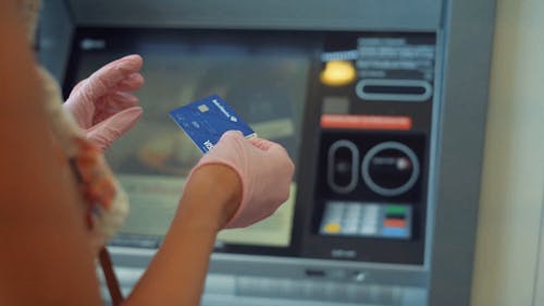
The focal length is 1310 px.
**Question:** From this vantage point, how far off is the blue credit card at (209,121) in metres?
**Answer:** Approximately 1.41m.

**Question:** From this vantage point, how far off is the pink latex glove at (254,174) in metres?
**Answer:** Approximately 1.28m.

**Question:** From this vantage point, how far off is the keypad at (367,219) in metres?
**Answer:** Approximately 1.72m.

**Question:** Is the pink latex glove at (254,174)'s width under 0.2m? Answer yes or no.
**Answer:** yes

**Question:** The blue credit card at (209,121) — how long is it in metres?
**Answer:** 0.09m end to end.

